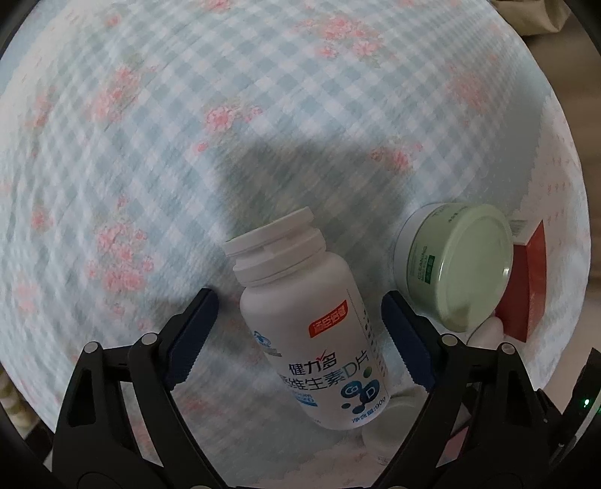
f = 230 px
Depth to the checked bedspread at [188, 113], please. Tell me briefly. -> Approximately 100 millimeters.
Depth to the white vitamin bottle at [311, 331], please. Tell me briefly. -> Approximately 74 millimeters.
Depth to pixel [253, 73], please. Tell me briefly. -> Approximately 103 millimeters.
